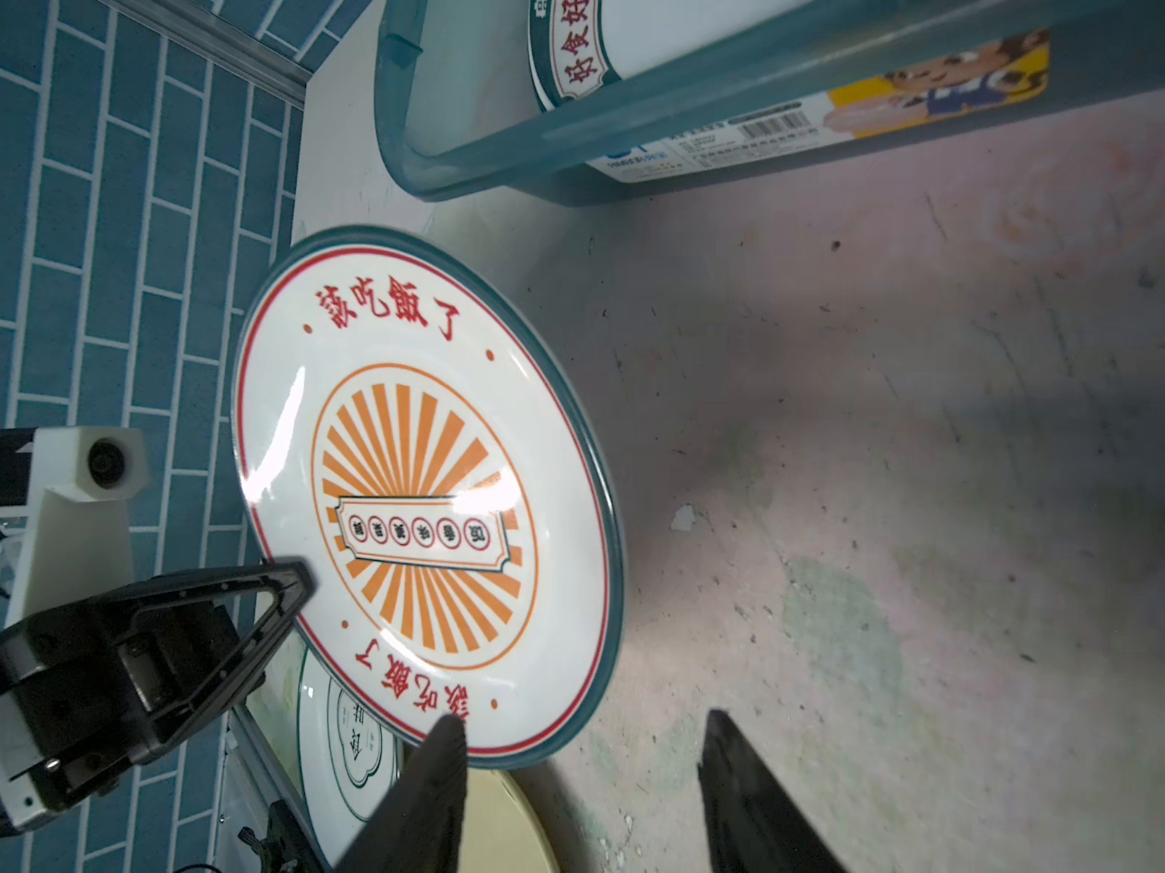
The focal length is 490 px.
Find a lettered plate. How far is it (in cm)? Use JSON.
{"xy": [419, 459], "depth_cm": 16.6}
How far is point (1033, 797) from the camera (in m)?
0.126
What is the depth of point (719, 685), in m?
0.186
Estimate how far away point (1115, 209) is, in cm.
12.3
